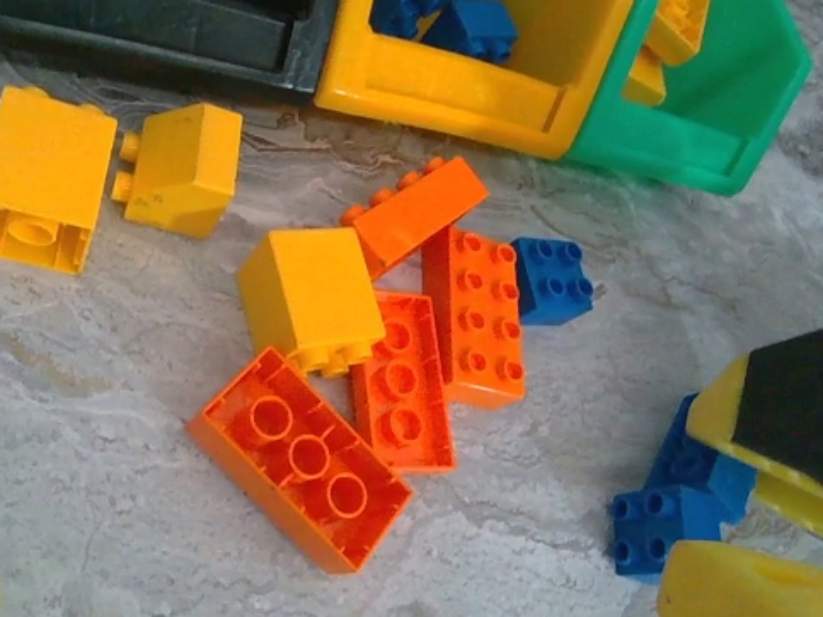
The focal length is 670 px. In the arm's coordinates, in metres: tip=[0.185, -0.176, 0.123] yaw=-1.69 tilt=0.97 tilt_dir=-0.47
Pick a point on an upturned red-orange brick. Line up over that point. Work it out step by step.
Upturned red-orange brick: at (300, 459)
Going straight down, the gripper lands at: (150, 609)
Error right in the image ≈ 0.037 m
Error up in the image ≈ 0.043 m
Image right, in the arm's axes = (cos(yaw), sin(yaw)) = (cos(-1.69), sin(-1.69)) = (-0.119, -0.993)
Image up, in the arm's axes = (-sin(yaw), cos(yaw)) = (0.993, -0.119)
Move = error right × image right + error up × image up = 0.037 × (-0.119, -0.993) + 0.043 × (0.993, -0.119) = (0.038, -0.042) m
New position = tip + move = (0.185, -0.176) + (0.038, -0.042) = (0.223, -0.218) m
Distance to move = √(0.038² + (-0.042)²) = 0.057 m
Lined up before the move (within 0.02 m)? 0.057 ≥ 0.02, so no
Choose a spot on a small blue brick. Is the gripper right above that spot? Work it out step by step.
Small blue brick: at (554, 278)
Going straight down, the gripper lands at: (150, 609)
Error right in the image ≈ 0.141 m
Error up in the image ≈ 0.124 m
Image right, in the arm's axes = (cos(yaw), sin(yaw)) = (cos(-1.69), sin(-1.69)) = (-0.119, -0.993)
Image up, in the arm's axes = (-sin(yaw), cos(yaw)) = (0.993, -0.119)
Move = error right × image right + error up × image up = 0.141 × (-0.119, -0.993) + 0.124 × (0.993, -0.119) = (0.106, -0.155) m
New position = tip + move = (0.185, -0.176) + (0.106, -0.155) = (0.291, -0.331) m
Distance to move = √(0.106² + (-0.155)²) = 0.188 m
Lined up (within 0.02 m)? 0.188 ≥ 0.02, so no
